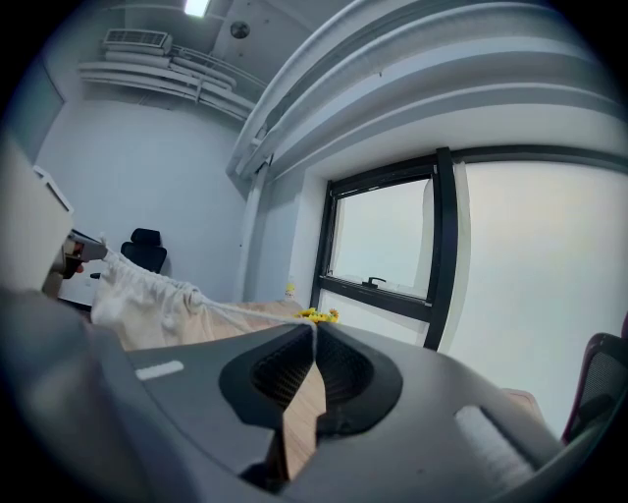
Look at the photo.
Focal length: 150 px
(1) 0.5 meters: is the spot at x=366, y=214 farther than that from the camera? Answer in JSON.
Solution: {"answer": true}
